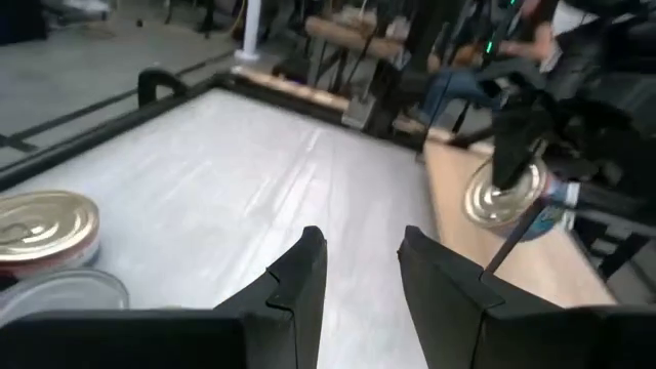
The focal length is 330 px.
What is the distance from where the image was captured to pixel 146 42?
3507mm

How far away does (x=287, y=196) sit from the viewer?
468mm

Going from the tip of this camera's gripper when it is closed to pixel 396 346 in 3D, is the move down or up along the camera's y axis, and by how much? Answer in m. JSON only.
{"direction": "down", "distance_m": 0.133}

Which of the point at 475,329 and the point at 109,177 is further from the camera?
the point at 109,177

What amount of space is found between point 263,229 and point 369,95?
0.42 metres

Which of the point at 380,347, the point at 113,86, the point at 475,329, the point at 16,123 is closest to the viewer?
the point at 475,329

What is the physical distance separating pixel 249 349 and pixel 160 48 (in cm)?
408.8

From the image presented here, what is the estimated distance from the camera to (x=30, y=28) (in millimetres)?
2777

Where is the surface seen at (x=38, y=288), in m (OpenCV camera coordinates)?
(-0.217, 0.075, 0.243)

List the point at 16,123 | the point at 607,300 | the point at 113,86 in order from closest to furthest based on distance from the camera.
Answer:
the point at 607,300, the point at 16,123, the point at 113,86

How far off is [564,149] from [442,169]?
0.25 m

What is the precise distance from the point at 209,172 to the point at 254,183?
0.213ft

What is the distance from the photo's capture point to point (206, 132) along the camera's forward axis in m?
0.56

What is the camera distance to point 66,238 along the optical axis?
0.27 meters

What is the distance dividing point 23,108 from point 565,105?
2674 millimetres

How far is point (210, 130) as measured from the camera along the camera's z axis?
56.6cm

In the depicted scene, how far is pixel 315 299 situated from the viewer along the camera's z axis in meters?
0.08

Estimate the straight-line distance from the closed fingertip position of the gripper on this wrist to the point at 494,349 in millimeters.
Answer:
58

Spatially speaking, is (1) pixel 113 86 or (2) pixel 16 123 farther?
(1) pixel 113 86

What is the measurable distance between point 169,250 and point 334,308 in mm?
179

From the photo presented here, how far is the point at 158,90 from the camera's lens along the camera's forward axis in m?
0.63

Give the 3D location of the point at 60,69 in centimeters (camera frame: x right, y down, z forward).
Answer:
(-205.9, -90.3, 250.2)

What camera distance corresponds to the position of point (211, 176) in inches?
18.21

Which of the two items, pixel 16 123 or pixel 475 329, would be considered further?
pixel 16 123

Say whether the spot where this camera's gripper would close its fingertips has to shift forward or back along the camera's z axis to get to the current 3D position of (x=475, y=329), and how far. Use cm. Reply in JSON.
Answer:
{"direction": "back", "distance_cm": 4.9}

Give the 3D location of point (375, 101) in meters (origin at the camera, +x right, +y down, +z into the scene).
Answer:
(0.092, -0.176, 0.683)

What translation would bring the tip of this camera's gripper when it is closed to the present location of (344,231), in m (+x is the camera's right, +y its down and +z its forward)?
(0.008, 0.038, 0.328)
